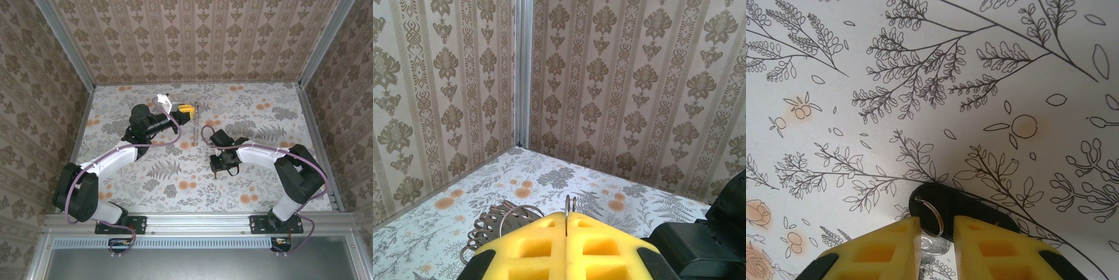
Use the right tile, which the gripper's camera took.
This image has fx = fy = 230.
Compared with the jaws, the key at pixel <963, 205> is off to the right.
